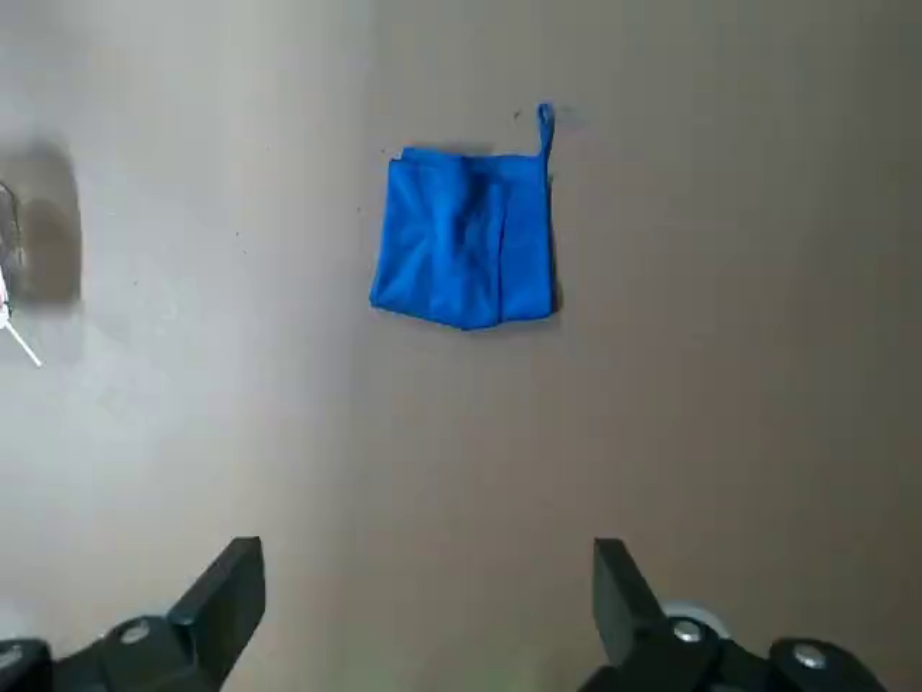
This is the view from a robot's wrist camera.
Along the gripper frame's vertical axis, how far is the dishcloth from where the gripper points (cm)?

Up 11.2 cm

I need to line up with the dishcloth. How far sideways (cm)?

Right 0.9 cm

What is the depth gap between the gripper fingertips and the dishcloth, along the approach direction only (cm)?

About 35.3 cm

